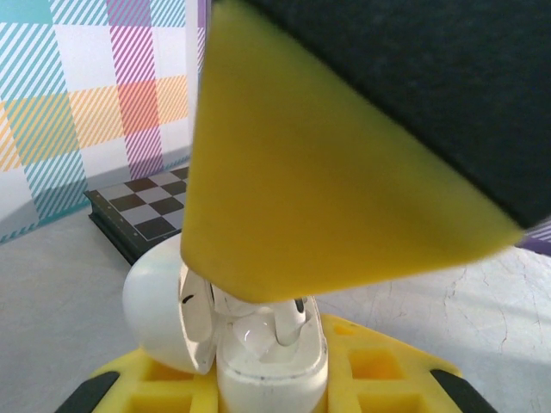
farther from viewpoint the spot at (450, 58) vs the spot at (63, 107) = the spot at (63, 107)
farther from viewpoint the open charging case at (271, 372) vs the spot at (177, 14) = the spot at (177, 14)
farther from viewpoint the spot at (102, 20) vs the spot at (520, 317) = the spot at (102, 20)
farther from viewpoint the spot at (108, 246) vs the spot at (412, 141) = the spot at (108, 246)
